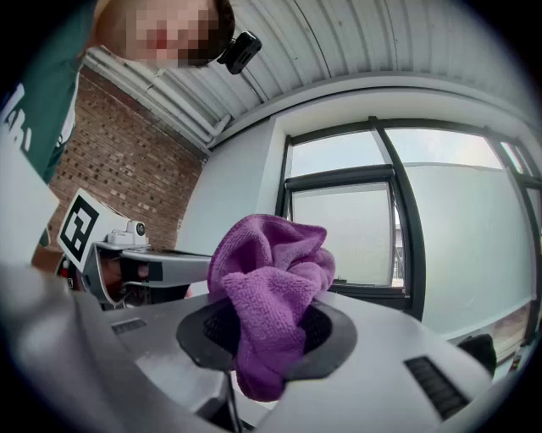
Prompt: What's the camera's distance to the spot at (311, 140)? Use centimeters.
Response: 119.3 cm

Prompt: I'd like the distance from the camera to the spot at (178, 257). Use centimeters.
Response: 11.3 cm

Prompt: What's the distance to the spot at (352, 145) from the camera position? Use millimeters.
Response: 965 mm

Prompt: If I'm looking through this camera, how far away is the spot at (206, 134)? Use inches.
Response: 48.4 in

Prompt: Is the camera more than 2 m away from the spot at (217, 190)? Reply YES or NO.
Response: NO

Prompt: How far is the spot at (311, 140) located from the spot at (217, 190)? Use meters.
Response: 1.082 m

